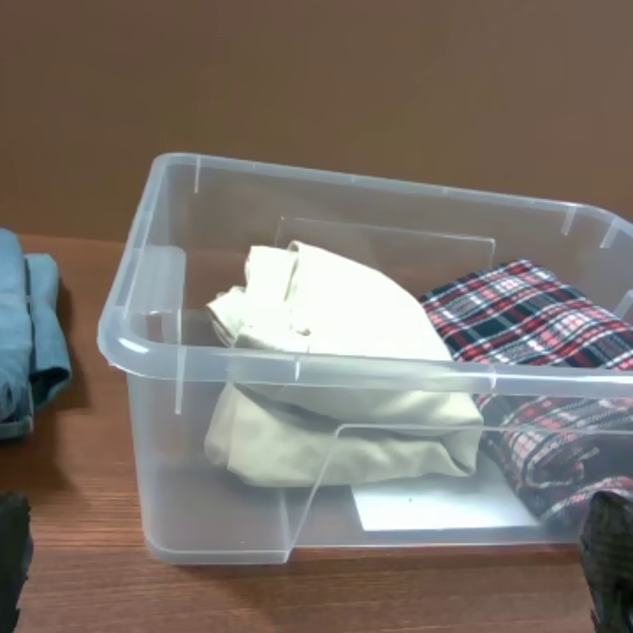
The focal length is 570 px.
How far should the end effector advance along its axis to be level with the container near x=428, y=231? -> 0.381 meters
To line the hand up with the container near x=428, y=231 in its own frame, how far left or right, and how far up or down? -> Right by 0.095 meters; down by 0.070 meters
